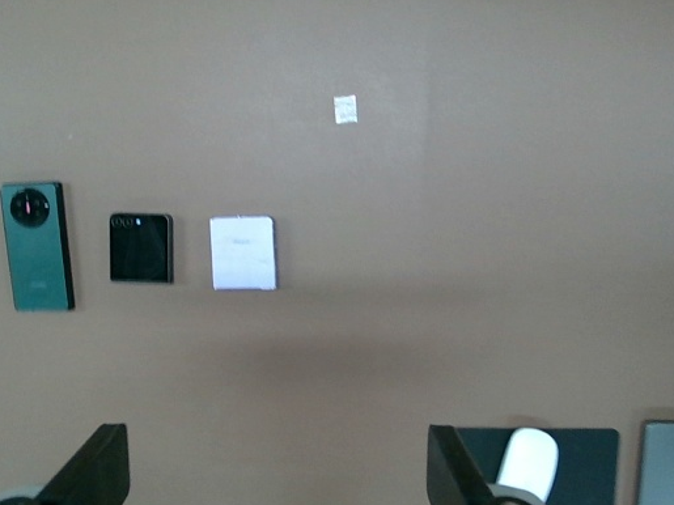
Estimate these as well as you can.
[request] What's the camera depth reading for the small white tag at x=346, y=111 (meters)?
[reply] 0.58
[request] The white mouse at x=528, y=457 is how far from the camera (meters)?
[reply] 0.62
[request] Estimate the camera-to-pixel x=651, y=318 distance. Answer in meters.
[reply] 0.62
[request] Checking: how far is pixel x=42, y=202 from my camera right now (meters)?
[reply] 0.58
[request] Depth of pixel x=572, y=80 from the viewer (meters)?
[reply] 0.58
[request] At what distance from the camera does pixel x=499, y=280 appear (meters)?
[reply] 0.61
